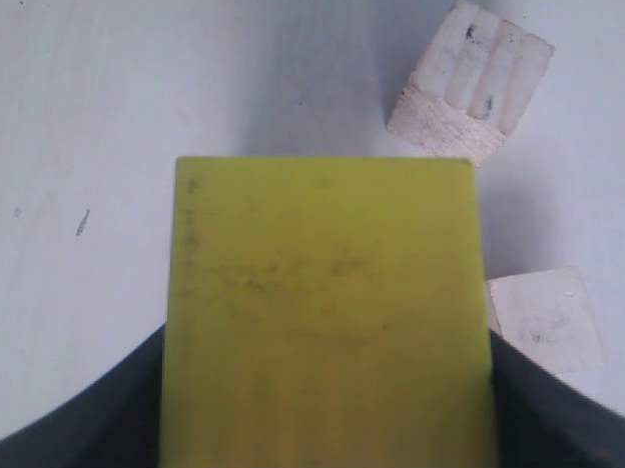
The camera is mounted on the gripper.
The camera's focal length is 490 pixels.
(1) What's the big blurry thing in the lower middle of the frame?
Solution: A yellow block
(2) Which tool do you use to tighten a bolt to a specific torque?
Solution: A torque wrench
(3) Quick one: depth of the surface at x=49, y=427? Measure in mm. Reply in plain English.
Solution: The camera is 73 mm from the surface at x=49, y=427.
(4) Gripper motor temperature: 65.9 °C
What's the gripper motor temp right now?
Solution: The gripper motor is at 65.9 °C.
(5) How far is the cube at pixel x=325, y=306 from me, looking through this camera? Measure in mm. Reply in plain English.
Solution: That's 89 mm.
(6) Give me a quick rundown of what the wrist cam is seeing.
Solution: A yellow block fills the lower middle of the view, close to the camera and a bit blurry. Two pale pinkish-white blocks sit to its right on a light surface with a few dark marks, one near the top and one lower down. Dark, blurred shapes show in both bottom corners.
(7) how far apart the cube at pixel x=325, y=306 and the surface at x=49, y=427
Measure in mm. Reply in plain English.
Solution: About 46 mm apart.
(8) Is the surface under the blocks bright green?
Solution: No, the surface is a pale whitish grey.
(9) the depth at the surface at x=242, y=412? Measure in mm. Reply in plain English.
Solution: Looks like 85 mm.
